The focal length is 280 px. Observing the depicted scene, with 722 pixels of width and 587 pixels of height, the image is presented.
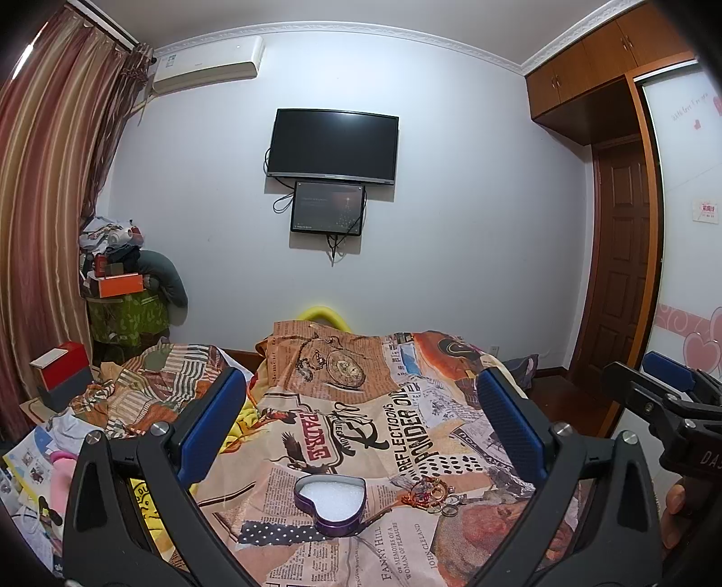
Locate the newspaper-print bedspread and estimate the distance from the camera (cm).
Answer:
(361, 420), 53.5 cm

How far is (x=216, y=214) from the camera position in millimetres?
1503

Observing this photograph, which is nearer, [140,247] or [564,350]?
[140,247]

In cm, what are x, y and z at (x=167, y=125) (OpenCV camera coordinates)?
(-138.5, -118.0, 133.8)

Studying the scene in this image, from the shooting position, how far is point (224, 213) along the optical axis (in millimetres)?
1508

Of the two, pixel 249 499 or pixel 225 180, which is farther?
pixel 225 180

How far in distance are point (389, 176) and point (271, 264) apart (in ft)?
2.828

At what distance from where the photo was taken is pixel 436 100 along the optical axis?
4.873 ft

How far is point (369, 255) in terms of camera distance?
5.372 ft

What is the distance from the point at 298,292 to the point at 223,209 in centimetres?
71.0

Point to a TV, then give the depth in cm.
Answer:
(331, 144), 143.2 cm

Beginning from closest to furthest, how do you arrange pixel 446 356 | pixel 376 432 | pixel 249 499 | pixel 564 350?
pixel 249 499
pixel 376 432
pixel 446 356
pixel 564 350

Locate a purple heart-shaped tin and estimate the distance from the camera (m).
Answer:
(330, 505), 0.284 m

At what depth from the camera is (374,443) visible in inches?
17.66

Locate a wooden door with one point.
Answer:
(625, 271)

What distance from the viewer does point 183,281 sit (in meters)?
1.546

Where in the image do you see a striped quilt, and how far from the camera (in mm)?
[148, 388], 724 mm

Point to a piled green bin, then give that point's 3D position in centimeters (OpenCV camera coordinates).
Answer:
(126,316), at (-128.0, 13.5, 109.6)

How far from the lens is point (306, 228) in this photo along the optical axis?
59.09 inches

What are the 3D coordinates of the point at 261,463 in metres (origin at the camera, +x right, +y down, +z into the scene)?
(-0.156, 0.269, 0.353)

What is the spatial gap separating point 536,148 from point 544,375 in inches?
73.65

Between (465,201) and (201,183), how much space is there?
169.2 centimetres

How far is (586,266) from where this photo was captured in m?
1.766
